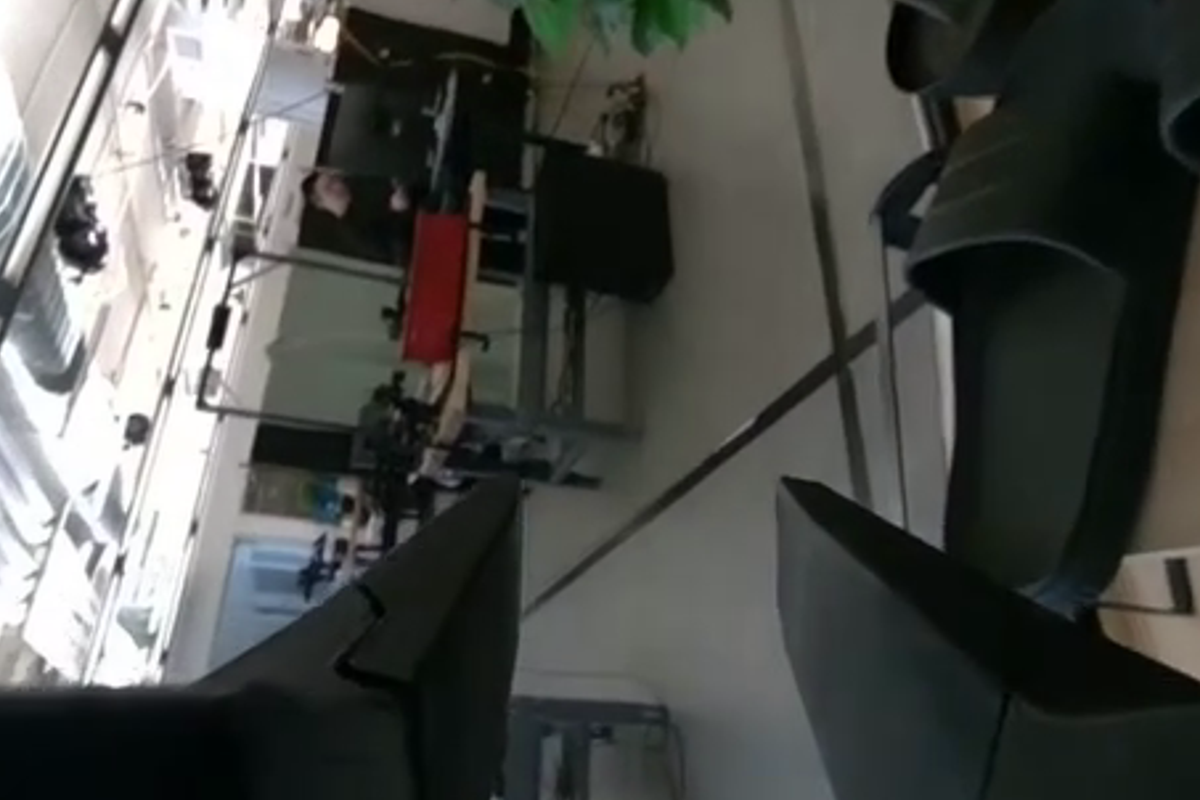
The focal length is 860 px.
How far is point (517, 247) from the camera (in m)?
3.914
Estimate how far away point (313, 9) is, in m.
4.753
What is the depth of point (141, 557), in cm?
418.5
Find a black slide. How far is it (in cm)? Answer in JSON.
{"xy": [1050, 239], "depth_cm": 31.9}
